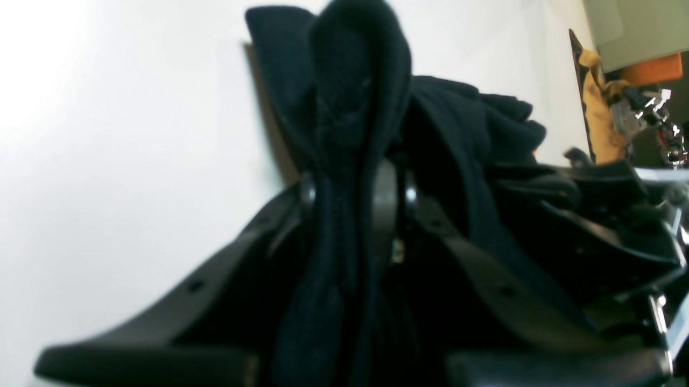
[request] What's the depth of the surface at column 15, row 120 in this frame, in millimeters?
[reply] The camera is 86 millimeters from the surface at column 15, row 120.
